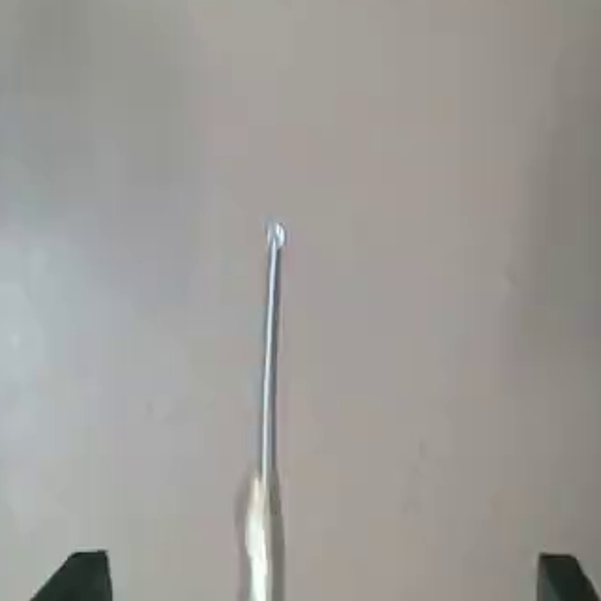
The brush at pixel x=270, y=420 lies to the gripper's left.
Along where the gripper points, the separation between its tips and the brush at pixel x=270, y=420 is 151 mm.
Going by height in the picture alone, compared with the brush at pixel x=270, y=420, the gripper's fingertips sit lower.
